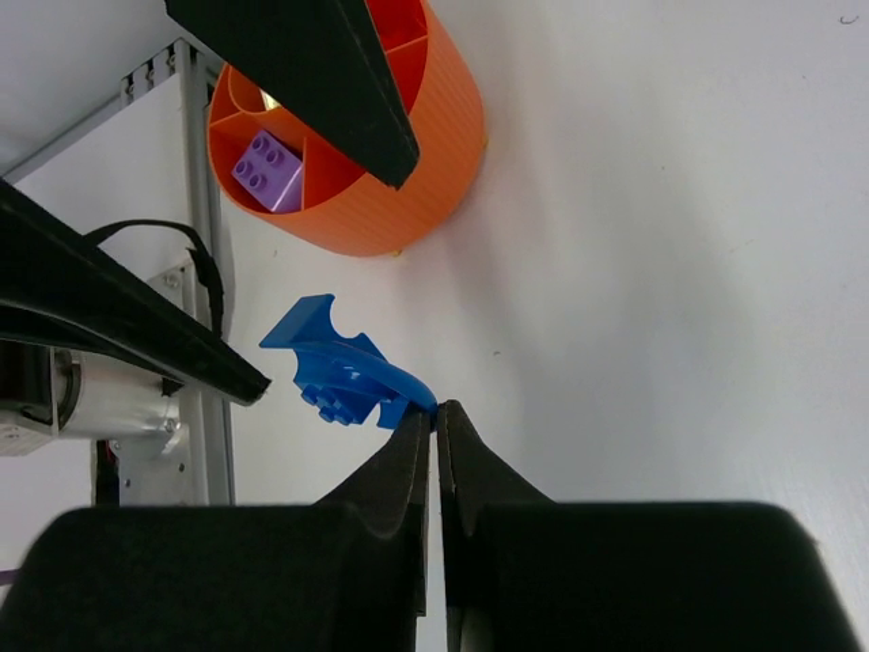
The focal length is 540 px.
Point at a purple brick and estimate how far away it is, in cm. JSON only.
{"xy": [268, 173], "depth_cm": 28.9}
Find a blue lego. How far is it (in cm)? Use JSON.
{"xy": [340, 367], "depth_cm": 13.3}
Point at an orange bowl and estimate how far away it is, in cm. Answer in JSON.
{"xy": [435, 150], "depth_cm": 27.1}
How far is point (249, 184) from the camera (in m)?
0.288
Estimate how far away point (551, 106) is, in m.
0.319
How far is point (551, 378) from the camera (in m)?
0.287
